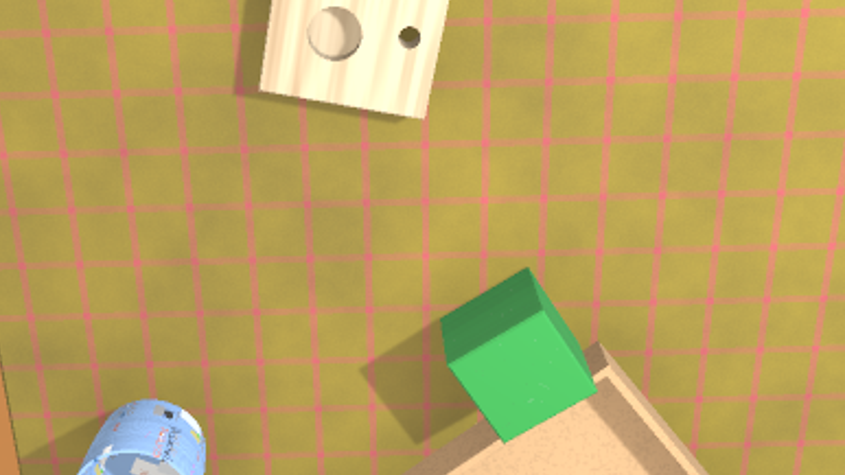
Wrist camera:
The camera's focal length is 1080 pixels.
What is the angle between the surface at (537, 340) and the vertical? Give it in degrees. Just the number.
90
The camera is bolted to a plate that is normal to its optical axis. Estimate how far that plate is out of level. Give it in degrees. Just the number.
22
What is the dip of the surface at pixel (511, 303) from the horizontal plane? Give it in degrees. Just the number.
90
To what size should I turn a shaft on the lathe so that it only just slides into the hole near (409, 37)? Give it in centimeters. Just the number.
0.8
